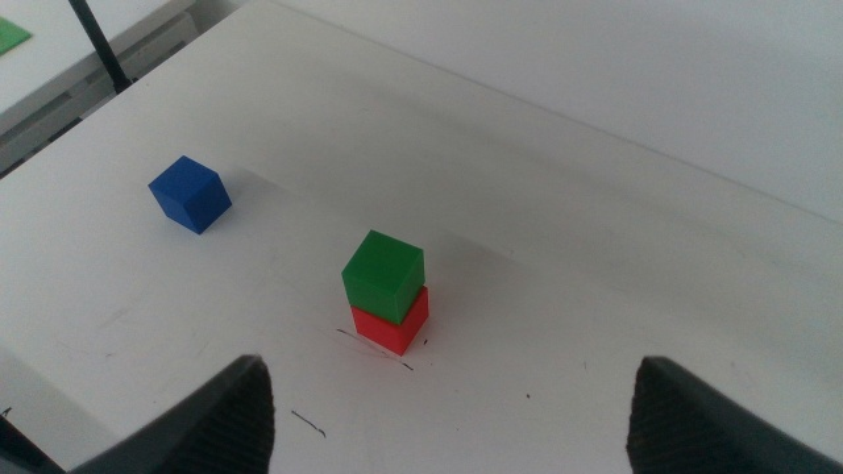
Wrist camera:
- How wide does the blue cube at 189,194 measure?
[A] 0.043 m
[B] 0.070 m
- [B] 0.070 m
- Please report the distance between the lens and the red cube at 397,336.
[A] 0.283 m
[B] 0.513 m
[C] 0.156 m
- [B] 0.513 m
- depth from camera for the green cube at 383,274
[A] 0.310 m
[B] 0.470 m
- [B] 0.470 m
